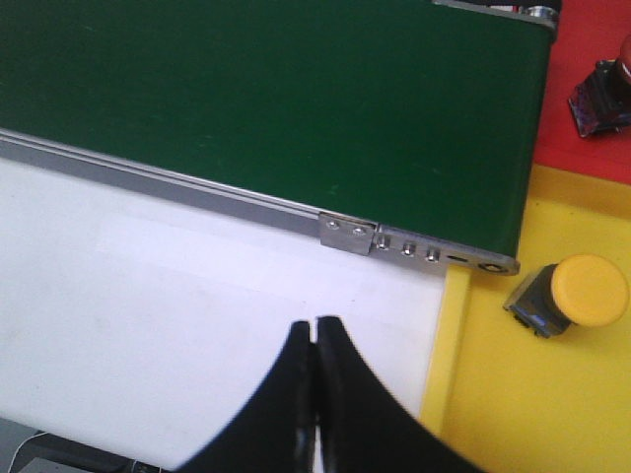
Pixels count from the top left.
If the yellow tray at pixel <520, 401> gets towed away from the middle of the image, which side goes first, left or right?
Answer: Right.
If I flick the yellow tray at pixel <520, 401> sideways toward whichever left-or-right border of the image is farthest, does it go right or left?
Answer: Left.
